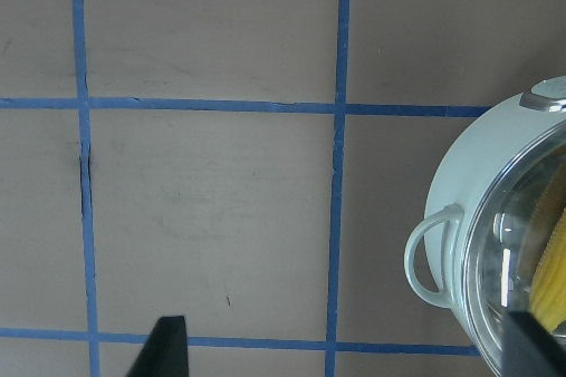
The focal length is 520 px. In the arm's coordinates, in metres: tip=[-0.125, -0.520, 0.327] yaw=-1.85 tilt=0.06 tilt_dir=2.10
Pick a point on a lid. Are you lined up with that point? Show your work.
Lid: pixel (563, 219)
Where the gripper would land: (327, 149)
Error right in the image ≈ 0.190 m
Error up in the image ≈ -0.046 m
Image right, in the arm's axes = (cos(yaw), sin(yaw)) = (cos(-1.85), sin(-1.85)) = (-0.276, -0.961)
Image up, in the arm's axes = (-sin(yaw), cos(yaw)) = (0.961, -0.276)
Move = error right × image right + error up × image up = 0.190 × (-0.276, -0.961) + (-0.046) × (0.961, -0.276) = (-0.097, -0.170) m
Target = tip + move = (-0.125, -0.520) + (-0.097, -0.170) = (-0.222, -0.690) m
Length of the move = √((-0.097)² + (-0.170)²) = 0.196 m
Lined up (within 0.02 m)? 0.196 ≥ 0.02, so no
